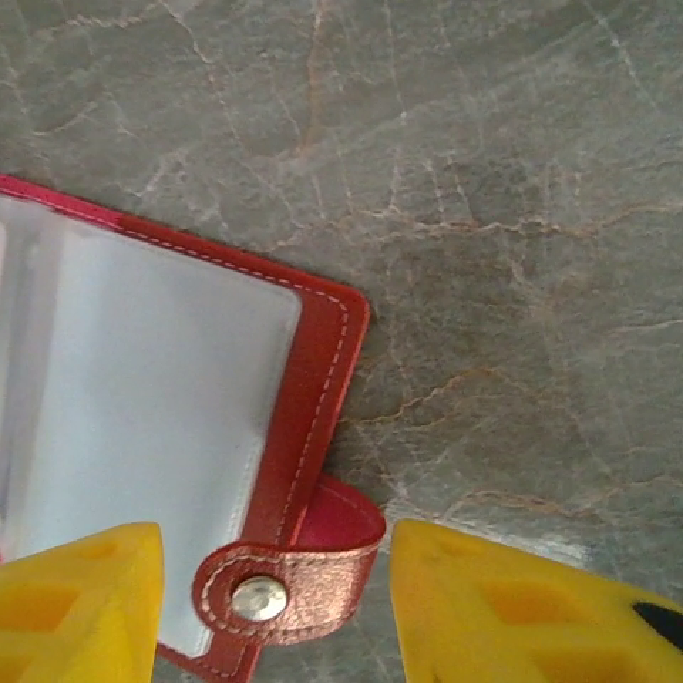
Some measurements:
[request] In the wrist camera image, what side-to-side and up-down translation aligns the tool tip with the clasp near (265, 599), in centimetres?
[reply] Left: 0.2 cm; down: 1.1 cm
